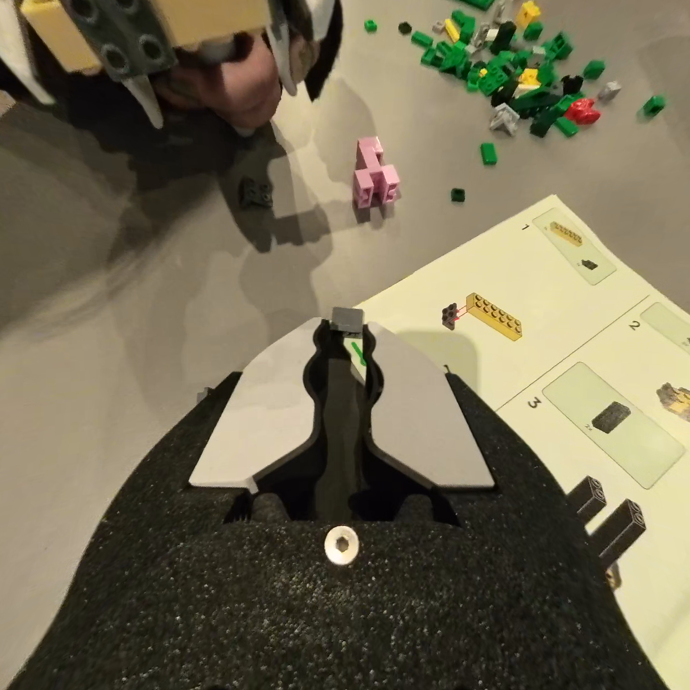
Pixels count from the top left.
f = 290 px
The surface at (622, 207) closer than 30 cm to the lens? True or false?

True

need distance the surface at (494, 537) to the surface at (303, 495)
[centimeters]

9.4

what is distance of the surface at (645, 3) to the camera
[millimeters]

271

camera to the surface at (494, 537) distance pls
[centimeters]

5.4

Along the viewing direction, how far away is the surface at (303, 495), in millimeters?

129

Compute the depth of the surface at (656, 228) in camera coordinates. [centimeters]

19.0

